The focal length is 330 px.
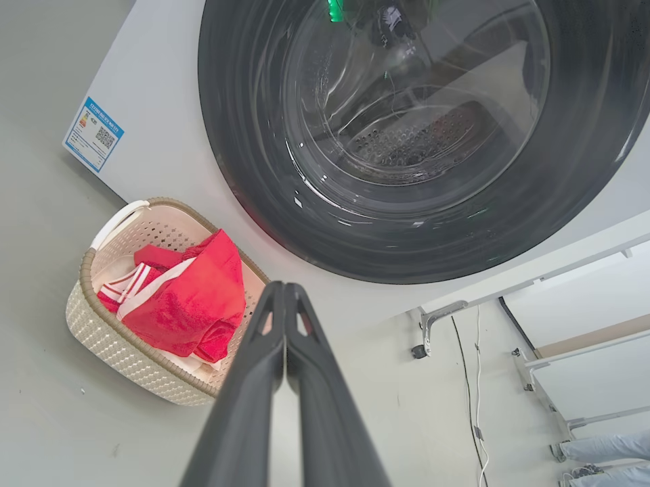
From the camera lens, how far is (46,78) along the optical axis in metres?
0.540

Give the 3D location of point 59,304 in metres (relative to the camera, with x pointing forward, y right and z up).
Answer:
(0.394, -0.350, -0.080)

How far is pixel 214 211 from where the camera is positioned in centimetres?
50.7

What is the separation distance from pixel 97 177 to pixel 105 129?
0.385 ft

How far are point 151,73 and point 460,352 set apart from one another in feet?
5.878

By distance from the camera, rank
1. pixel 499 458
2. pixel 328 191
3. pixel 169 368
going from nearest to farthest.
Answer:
pixel 169 368
pixel 328 191
pixel 499 458

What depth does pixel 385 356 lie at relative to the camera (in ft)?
3.512

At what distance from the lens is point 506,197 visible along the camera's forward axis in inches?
16.40

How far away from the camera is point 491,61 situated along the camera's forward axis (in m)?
0.383

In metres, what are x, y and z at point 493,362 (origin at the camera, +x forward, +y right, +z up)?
(2.170, 1.076, -0.767)

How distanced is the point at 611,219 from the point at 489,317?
2.591m

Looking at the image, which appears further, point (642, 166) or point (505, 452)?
point (505, 452)

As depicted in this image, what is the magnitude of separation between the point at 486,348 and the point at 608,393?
155.9 cm

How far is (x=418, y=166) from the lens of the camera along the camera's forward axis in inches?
18.33

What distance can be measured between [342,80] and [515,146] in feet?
0.720

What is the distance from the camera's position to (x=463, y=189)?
45.2cm

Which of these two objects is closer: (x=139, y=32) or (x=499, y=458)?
(x=139, y=32)

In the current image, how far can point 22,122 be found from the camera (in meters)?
0.466

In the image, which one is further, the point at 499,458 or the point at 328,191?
the point at 499,458

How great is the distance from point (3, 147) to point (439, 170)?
0.621 metres

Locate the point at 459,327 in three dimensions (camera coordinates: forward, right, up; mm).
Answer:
(1926, 760, -484)

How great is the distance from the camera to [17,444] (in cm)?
29.4

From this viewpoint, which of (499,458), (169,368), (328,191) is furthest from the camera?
(499,458)
